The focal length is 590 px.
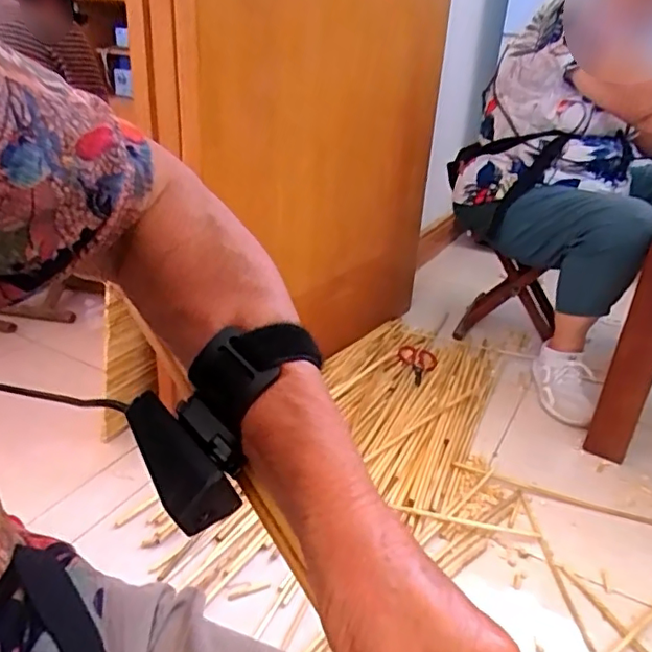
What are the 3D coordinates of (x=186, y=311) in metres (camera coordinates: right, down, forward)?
(-0.066, -0.007, 0.277)

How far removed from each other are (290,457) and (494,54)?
6.591ft

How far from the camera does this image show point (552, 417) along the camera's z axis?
3.951ft

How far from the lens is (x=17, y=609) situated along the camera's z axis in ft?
1.01

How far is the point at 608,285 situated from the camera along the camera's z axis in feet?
3.59

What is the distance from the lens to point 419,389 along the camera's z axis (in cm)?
125.5

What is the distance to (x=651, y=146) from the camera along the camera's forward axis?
1.15 m

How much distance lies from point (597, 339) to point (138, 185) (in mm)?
1471

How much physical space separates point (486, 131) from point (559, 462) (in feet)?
2.43

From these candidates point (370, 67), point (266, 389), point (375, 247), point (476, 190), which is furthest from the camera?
point (375, 247)

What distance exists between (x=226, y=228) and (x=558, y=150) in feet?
3.77

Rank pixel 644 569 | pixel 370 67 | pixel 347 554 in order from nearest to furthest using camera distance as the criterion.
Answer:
pixel 347 554 → pixel 644 569 → pixel 370 67

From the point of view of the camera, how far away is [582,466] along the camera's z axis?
3.606 feet

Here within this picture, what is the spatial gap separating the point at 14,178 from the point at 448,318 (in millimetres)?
1493

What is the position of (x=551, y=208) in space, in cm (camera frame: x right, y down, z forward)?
(46.5, -24.3, 120.8)

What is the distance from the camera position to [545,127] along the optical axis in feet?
4.11

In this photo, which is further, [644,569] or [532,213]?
[532,213]

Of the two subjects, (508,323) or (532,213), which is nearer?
(532,213)

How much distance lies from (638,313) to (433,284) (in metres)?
0.81

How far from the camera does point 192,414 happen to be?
27.9 cm

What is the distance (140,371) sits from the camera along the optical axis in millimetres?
1099

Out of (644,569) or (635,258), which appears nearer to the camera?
(644,569)

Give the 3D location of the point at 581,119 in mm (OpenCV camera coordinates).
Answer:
(523, -422, 1197)
